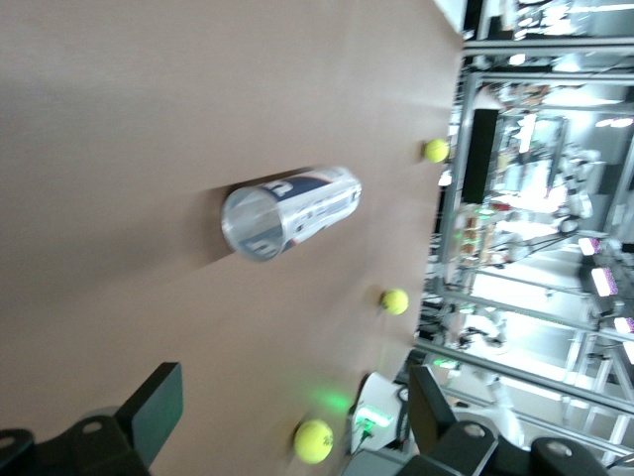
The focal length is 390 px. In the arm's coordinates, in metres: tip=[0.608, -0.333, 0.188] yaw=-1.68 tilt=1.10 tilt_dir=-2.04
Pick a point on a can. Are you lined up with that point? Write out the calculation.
Can: at (291, 210)
Going straight down, the gripper lands at: (45, 287)
Error right in the picture ≈ 0.200 m
Error up in the picture ≈ 0.000 m
Picture right, in the arm's axes = (cos(yaw), sin(yaw)) = (cos(-1.68), sin(-1.68)) = (-0.109, -0.994)
Picture up, in the arm's axes = (-sin(yaw), cos(yaw)) = (0.994, -0.109)
Move = error right × picture right + error up × picture up = 0.200 × (-0.109, -0.994) + 0.000 × (0.994, -0.109) = (-0.022, -0.199) m
Target = tip + move = (0.608, -0.333) + (-0.022, -0.199) = (0.586, -0.532) m
Distance to move = √((-0.022)² + (-0.199)²) = 0.200 m
Lined up (within 0.02 m)? 0.200 ≥ 0.02, so no
